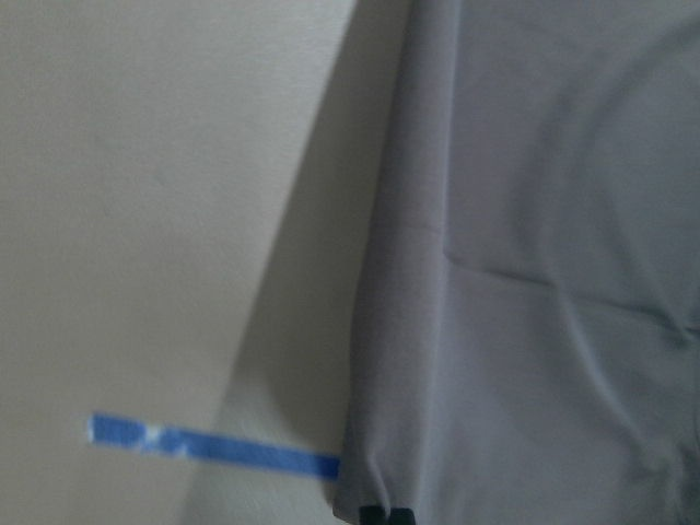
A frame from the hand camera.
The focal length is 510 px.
Depth to the spot at pixel (417, 90), please. Measure in millimetres. Answer in a sentence. Answer: Seen from the camera, the spot at pixel (417, 90) lies at a depth of 202 millimetres.
Which is more close to camera, the spot at pixel (602, 508) or the spot at pixel (19, 195)? Answer in a sentence. Answer: Looking at the spot at pixel (602, 508) and the spot at pixel (19, 195), the camera sits closer to the spot at pixel (19, 195).
Would you say the spot at pixel (508, 457) or the spot at pixel (238, 478) is farther from the camera? Answer in a sentence. Answer: From the camera's viewpoint, the farther of the spot at pixel (508, 457) and the spot at pixel (238, 478) is the spot at pixel (508, 457).
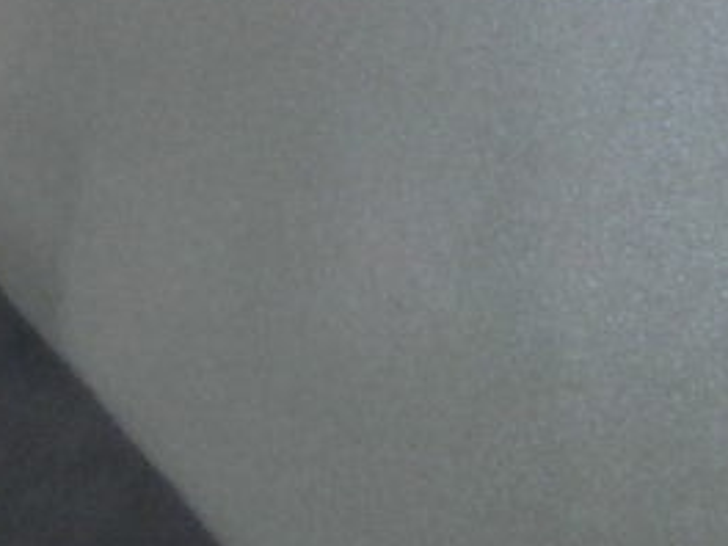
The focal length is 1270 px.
Depth to the spot at pixel (674, 175), please. Measure in millimetres. Answer in a sentence. Answer: Seen from the camera, the spot at pixel (674, 175) lies at a depth of 196 millimetres.
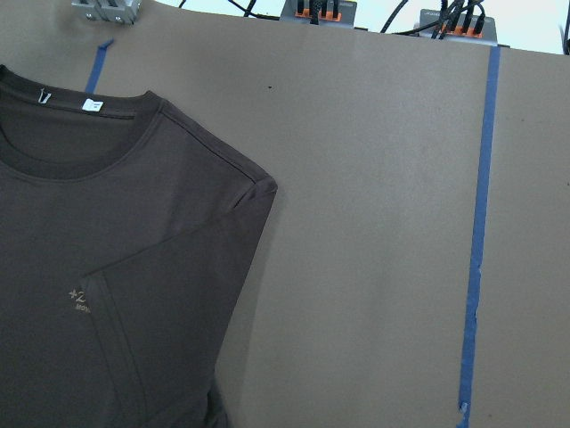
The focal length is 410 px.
Depth to the spot at pixel (126, 404), please. Measure in millimetres. Answer in a sentence. Answer: Seen from the camera, the spot at pixel (126, 404) lies at a depth of 349 millimetres.
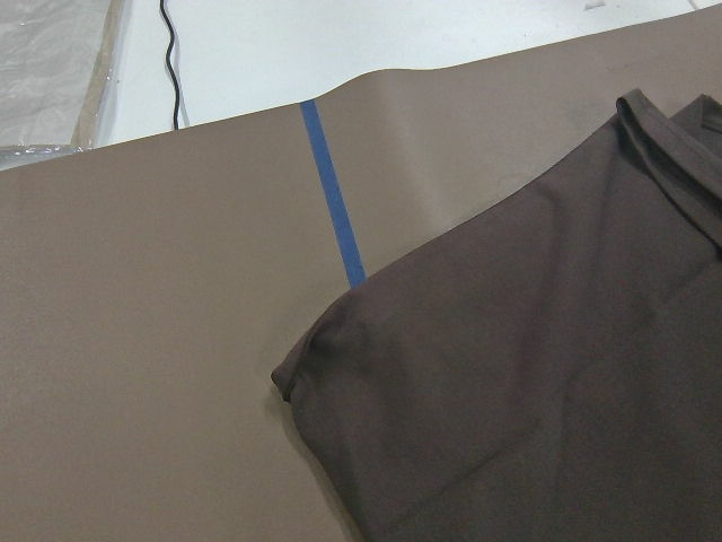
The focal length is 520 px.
Depth to the spot at pixel (61, 481), please. Measure in millimetres. Answer in a sentence. Answer: Seen from the camera, the spot at pixel (61, 481) lies at a depth of 260 millimetres.
